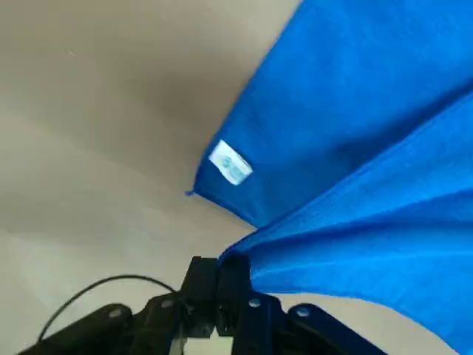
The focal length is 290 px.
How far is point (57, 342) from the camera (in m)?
0.083
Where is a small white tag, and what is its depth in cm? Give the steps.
Location: (229, 162)
Endpoints: (214, 148), (244, 178)
Apparent span = sqrt((244 - 214)^2 + (178 - 148)^2) = 42 px
Actual span: about 3.5 cm
Distance from the camera = focal length * actual span / apparent span = 290 * 3.5 / 42 = 24.2 cm
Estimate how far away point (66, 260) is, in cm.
32.1
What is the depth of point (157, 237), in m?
0.291
